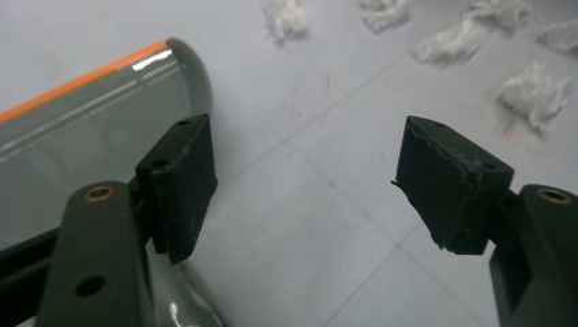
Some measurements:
The camera depth at the dustpan @ (87, 115) is 0.201 m.
The z-distance from the camera to the point at (306, 282) is 0.147 m.
The distance of the point at (306, 282) from the dustpan @ (87, 115) is about 0.181 m.
Between the point at (295, 70) and the point at (376, 256), the one lying at greater depth is the point at (295, 70).
The z-distance from the camera to the point at (239, 97) is 0.212 m.
The z-distance from the camera to the point at (135, 230) is 0.065 m.
Seen from the camera, the point at (431, 19) lies further off than the point at (536, 106) by about 0.064 m.
